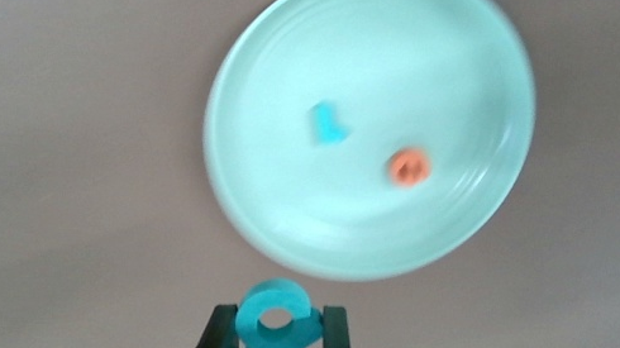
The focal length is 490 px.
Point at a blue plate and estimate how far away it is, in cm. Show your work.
Pixel: (380, 60)
Endpoints: (250, 241), (490, 0)
Span in pixels = sqrt((490 - 250)^2 + (241 - 0)^2) = 340 px
Actual span: about 20.3 cm
Depth = focal length * actual span / span in pixels = 490 * 20.3 / 340 = 29.3 cm
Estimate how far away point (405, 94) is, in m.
0.31
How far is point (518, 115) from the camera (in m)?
0.30
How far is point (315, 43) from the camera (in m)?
0.29
